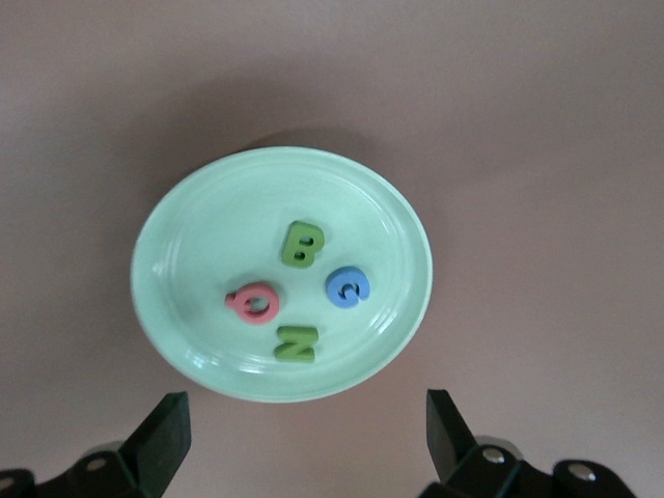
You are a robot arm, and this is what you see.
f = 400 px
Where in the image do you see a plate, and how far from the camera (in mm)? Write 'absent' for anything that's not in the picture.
column 197, row 249, 270 mm
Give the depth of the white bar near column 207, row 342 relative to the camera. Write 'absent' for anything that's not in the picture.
absent
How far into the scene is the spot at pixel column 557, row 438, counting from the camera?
419 mm.
